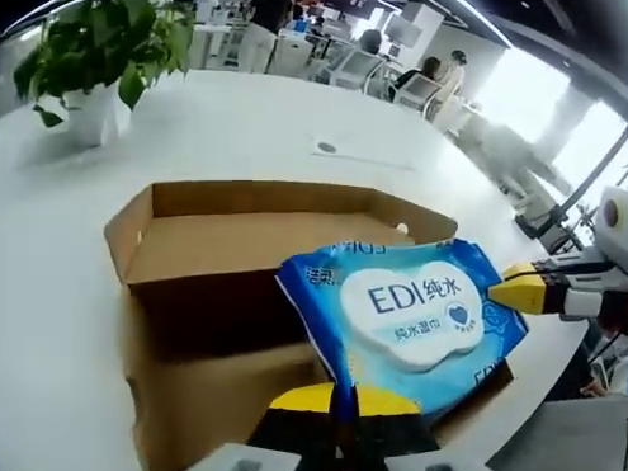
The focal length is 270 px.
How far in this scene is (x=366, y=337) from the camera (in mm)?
125

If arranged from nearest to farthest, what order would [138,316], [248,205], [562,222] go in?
[138,316] < [248,205] < [562,222]

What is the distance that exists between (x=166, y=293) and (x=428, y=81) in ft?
10.27

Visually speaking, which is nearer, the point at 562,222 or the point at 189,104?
the point at 189,104

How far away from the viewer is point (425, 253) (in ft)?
0.62

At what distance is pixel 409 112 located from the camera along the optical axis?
1.08m

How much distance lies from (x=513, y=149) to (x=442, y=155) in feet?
11.32

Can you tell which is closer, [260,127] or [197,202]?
[197,202]

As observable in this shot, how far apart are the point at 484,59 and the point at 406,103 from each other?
2.88m

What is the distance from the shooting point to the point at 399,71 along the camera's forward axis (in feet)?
9.82

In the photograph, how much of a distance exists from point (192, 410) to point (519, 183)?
3.15 meters

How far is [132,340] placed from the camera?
0.13 m

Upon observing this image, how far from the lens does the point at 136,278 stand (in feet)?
0.49

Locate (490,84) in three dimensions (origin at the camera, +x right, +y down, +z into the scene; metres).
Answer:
(3.027, -2.861, 3.483)

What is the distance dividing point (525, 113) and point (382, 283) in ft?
16.27

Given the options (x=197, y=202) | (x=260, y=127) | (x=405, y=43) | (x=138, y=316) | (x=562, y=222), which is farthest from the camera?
(x=405, y=43)

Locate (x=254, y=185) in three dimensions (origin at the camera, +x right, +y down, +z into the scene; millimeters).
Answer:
(-71, -59, 310)

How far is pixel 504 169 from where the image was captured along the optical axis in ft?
7.67

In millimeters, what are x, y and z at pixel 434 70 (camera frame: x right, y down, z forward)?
(1222, -1838, 2285)

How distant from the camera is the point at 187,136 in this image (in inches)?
17.48

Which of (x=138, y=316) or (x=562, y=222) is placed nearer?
(x=138, y=316)

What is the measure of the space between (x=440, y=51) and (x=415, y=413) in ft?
19.85

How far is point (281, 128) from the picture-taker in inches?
21.68
